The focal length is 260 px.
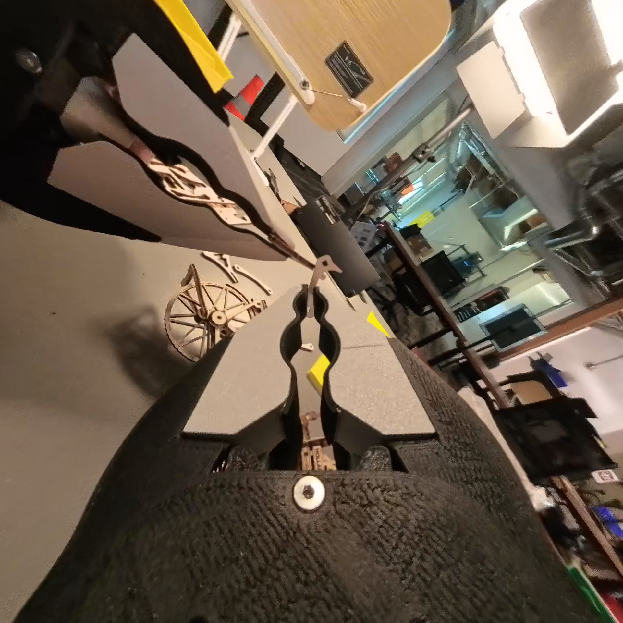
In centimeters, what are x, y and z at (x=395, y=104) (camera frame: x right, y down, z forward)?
(143.5, -354.4, 447.2)

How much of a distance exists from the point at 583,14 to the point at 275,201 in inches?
19.17

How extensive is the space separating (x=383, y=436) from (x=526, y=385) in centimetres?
284.0

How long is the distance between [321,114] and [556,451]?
2252 millimetres

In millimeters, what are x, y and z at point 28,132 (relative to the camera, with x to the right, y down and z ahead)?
(-100, -63, 92)

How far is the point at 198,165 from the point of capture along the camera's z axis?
122 millimetres

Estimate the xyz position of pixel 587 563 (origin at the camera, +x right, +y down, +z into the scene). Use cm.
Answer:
(366.8, 334.8, 347.8)

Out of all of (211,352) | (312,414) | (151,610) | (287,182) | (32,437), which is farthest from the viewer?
(287,182)

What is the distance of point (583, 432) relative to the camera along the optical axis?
151.6 cm

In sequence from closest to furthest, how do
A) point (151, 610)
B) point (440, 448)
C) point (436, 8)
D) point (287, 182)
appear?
point (151, 610) → point (440, 448) → point (436, 8) → point (287, 182)

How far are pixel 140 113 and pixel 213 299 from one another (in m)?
0.139

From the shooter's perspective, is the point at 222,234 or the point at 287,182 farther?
the point at 287,182

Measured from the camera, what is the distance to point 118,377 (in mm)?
154

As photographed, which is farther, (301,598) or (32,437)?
(32,437)

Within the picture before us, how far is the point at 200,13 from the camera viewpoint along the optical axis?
1.926m

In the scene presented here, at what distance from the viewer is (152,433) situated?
2.55 inches

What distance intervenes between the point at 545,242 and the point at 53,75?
6.244m

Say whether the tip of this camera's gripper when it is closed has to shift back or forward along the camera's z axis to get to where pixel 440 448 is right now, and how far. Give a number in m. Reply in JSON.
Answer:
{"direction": "back", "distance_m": 0.092}

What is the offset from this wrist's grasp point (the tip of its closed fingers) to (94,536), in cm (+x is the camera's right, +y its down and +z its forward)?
(-3.9, 5.5, -10.5)

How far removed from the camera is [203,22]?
1.971 metres

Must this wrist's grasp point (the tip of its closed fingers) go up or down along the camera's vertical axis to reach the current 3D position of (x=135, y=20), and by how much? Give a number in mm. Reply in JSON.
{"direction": "up", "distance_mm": 91}

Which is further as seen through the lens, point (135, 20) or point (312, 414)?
point (312, 414)

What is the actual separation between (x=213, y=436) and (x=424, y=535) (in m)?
0.048

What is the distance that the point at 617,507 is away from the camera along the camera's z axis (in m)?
3.650

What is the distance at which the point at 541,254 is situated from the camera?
16.078 feet

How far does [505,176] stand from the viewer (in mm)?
4656

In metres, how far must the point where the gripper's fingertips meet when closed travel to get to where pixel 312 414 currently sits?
0.112
